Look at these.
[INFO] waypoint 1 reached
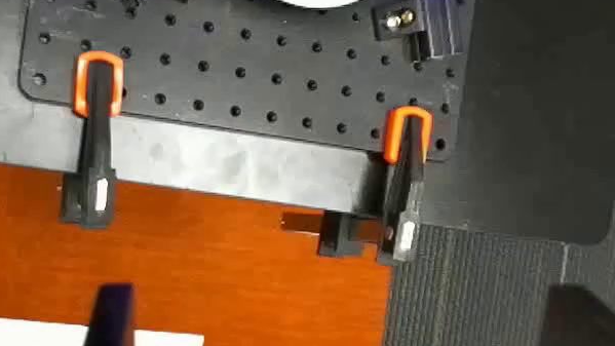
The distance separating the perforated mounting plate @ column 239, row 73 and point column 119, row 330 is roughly 360 mm.
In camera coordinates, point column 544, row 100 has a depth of 585 mm.
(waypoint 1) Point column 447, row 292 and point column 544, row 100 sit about 838 mm from each other.
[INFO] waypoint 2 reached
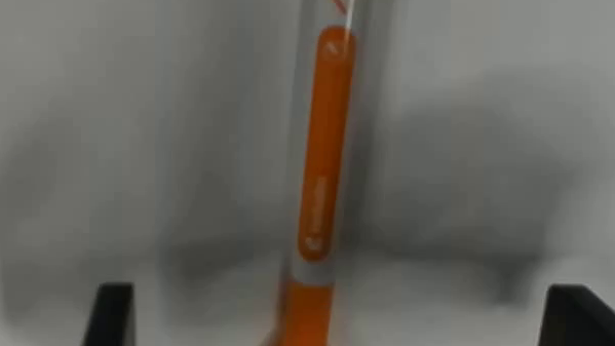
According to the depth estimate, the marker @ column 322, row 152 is 153 mm from the camera.
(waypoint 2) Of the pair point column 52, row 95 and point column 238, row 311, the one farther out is point column 238, row 311.
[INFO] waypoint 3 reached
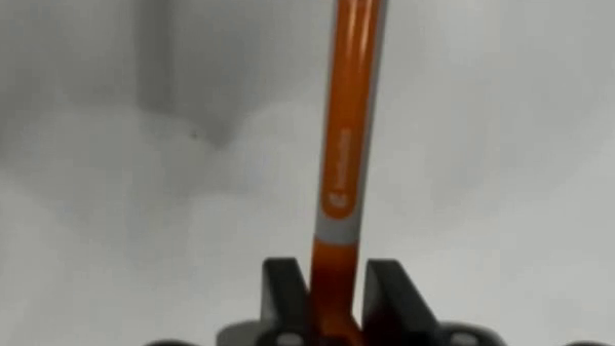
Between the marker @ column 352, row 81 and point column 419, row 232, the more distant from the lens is point column 419, row 232.
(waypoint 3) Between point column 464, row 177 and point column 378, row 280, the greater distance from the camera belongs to point column 464, row 177.
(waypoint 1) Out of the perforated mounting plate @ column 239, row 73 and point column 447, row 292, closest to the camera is the perforated mounting plate @ column 239, row 73.
